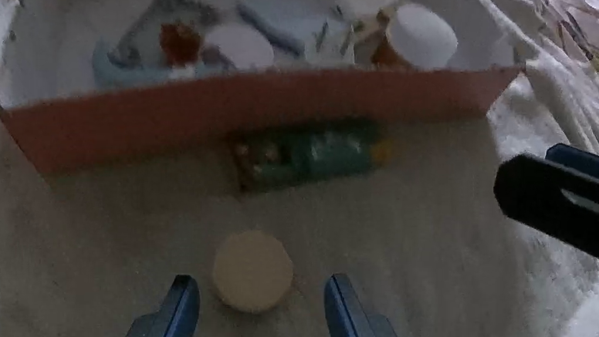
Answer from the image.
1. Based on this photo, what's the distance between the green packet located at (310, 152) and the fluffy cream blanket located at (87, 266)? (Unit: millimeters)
108 mm
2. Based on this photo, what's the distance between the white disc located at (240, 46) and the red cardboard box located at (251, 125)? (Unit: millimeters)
53 mm
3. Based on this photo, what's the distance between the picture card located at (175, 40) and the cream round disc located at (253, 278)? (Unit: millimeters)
120 mm
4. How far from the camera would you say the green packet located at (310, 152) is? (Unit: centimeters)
16.1 cm
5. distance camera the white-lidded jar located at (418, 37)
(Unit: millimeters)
172 mm
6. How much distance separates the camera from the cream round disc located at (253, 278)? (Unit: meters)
0.132 m
